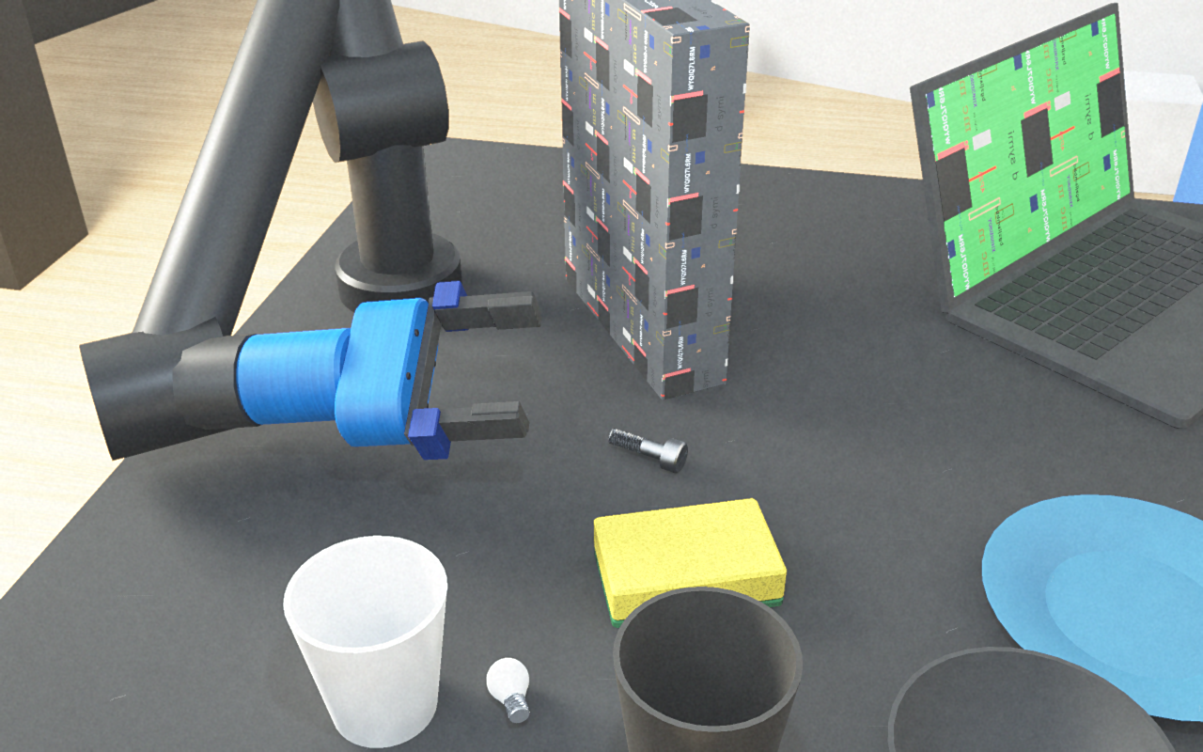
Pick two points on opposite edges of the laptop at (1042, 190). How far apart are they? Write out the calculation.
Real size: about 31.1 cm
Endpoints: (990, 53), (1124, 403)
Size in pixels = sqrt((1124 - 990)^2 + (403 - 53)^2) = 375 px
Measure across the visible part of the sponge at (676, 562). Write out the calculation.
Real size: about 11.0 cm
Endpoints: (600, 573), (777, 549)
Size in pixels = sqrt((777 - 600)^2 + (573 - 549)^2) = 179 px
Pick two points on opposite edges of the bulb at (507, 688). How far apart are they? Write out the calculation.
Real size: about 3.2 cm
Endpoints: (507, 658), (508, 717)
Size in pixels = sqrt((508 - 507)^2 + (717 - 658)^2) = 59 px
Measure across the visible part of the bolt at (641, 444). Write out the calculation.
Real size: about 6.0 cm
Endpoints: (609, 434), (685, 459)
Size in pixels = sqrt((685 - 609)^2 + (459 - 434)^2) = 80 px
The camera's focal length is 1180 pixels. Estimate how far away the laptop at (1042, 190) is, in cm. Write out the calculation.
Depth = focal length * real size / size in pixels = 1180 * 31.1 / 375 = 97.9 cm
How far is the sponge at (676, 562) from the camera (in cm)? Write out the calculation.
Depth = focal length * real size / size in pixels = 1180 * 11.0 / 179 = 72.5 cm
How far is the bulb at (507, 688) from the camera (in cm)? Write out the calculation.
Depth = focal length * real size / size in pixels = 1180 * 3.2 / 59 = 64.0 cm
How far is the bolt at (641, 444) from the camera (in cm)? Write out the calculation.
Depth = focal length * real size / size in pixels = 1180 * 6.0 / 80 = 88.5 cm
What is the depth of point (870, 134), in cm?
318.1
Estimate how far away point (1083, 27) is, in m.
1.059
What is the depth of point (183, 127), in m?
3.249
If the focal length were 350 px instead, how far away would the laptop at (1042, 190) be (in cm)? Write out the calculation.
Depth = focal length * real size / size in pixels = 350 * 31.1 / 375 = 29.0 cm
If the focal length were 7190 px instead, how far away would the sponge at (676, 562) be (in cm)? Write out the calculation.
Depth = focal length * real size / size in pixels = 7190 * 11.0 / 179 = 441.8 cm
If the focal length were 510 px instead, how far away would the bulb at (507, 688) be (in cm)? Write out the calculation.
Depth = focal length * real size / size in pixels = 510 * 3.2 / 59 = 27.7 cm
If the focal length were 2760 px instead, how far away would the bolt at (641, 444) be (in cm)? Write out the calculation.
Depth = focal length * real size / size in pixels = 2760 * 6.0 / 80 = 207.0 cm
